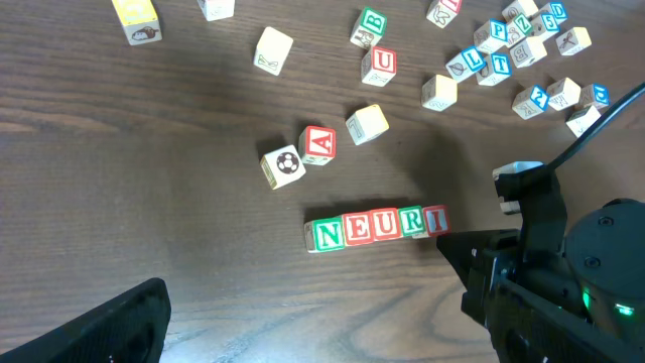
Query: Find the left/right offset of the yellow-faced cube near (439,87) relative to the tips of the gripper. Answer in millimeters.
Result: right: 136
Query: How far is the blue-faced cube near (496,72) from me, looking through this camera in millimeters? Digits only.
Result: 425
Query: How deep is the yellow-faced cube near (439,87) relative to the fingertips, in the gripper's pointing direction in millimeters? Digits only.
Result: 325
Query: I'm trying to aim at the blue-faced cube near (496,72) — tell me the sideways and up/down shift. Answer in millimeters.
Result: right: 224, up: 15
